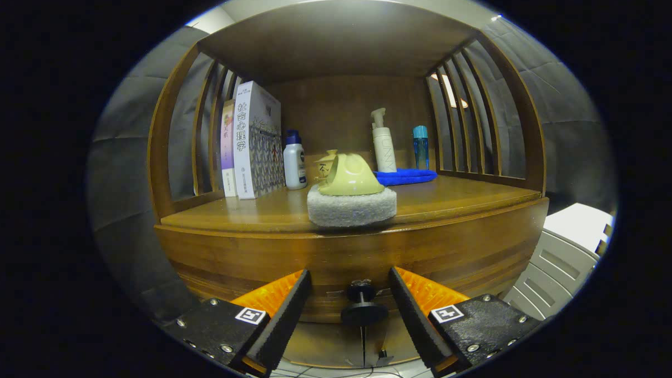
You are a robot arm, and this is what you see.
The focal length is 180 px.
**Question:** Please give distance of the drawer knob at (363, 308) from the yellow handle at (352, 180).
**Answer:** 11.3 centimetres

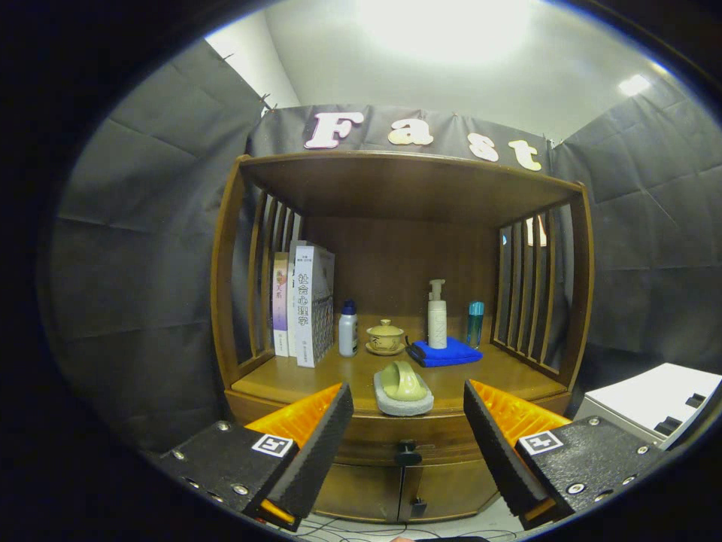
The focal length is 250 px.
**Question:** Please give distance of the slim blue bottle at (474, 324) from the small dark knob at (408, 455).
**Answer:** 37.2 centimetres

